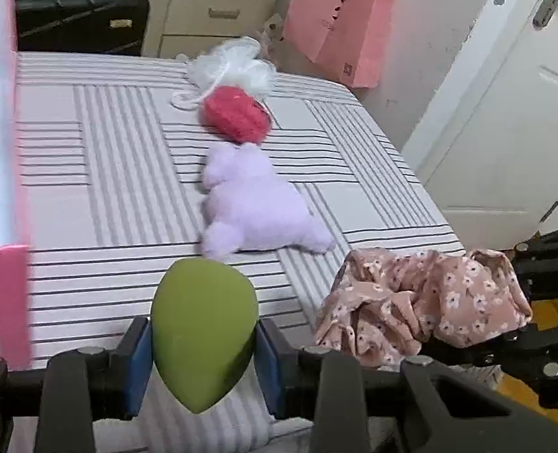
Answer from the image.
Camera-to-green egg-shaped sponge at (x=203, y=332) range?
Around 14.5 centimeters

I'd like to know the distance between the lilac plush at (x=254, y=206) and the green egg-shaped sponge at (x=203, y=332).
Around 17.9 centimeters

How much distance separates the camera from the lilac plush at (x=254, y=206)?
Around 31.8 centimeters

Which is farther away in this picture, the spot at pixel (x=366, y=448) or the black suitcase at (x=81, y=14)?
The black suitcase at (x=81, y=14)

What's the range from the camera to the red sponge at (x=235, y=115)?
Around 39.7 centimeters

Where along the depth axis is the pink paper bag at (x=339, y=14), counting from the camera?
Around 102.5 centimeters

How much distance separates the camera from the white door at (x=541, y=52)?
Around 92.0 centimeters

Say how much deeper the spot at pixel (x=226, y=57) sits than the striped bed at (x=106, y=159).
Around 9.0 centimeters

